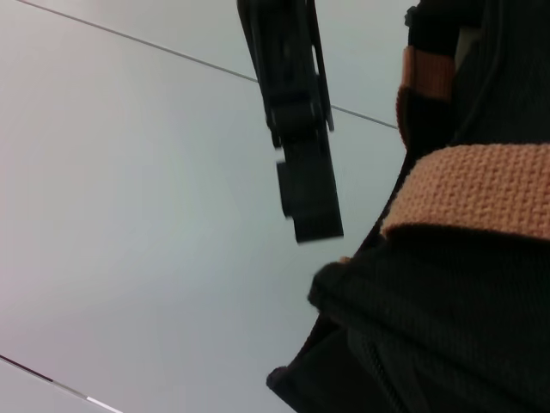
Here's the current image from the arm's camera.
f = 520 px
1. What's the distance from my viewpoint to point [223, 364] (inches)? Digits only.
18.8
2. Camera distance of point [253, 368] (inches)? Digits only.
18.7
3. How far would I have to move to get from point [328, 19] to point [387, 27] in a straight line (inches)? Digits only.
2.5
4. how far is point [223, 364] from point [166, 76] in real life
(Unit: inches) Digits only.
12.0
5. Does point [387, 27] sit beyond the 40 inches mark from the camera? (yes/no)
no
